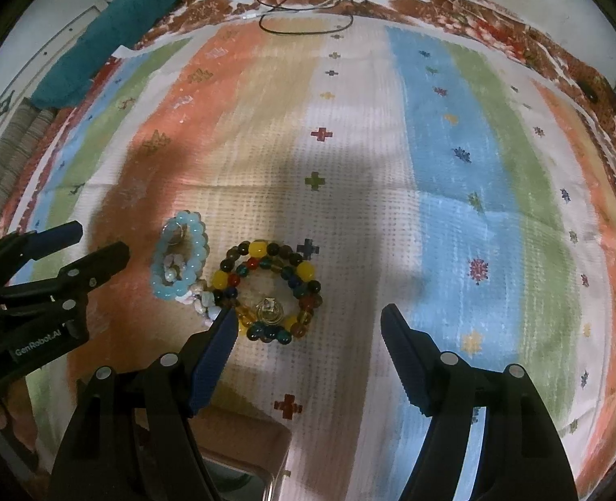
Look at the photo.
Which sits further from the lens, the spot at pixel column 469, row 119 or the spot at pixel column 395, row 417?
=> The spot at pixel column 469, row 119
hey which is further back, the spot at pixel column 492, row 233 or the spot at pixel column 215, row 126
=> The spot at pixel column 215, row 126
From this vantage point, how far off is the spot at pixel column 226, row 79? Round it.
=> 26 centimeters
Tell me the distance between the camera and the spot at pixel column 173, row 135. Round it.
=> 23 centimeters
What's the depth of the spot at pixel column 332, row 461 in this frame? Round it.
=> 13 centimeters
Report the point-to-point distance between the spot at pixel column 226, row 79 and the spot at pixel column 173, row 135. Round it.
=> 11 centimeters
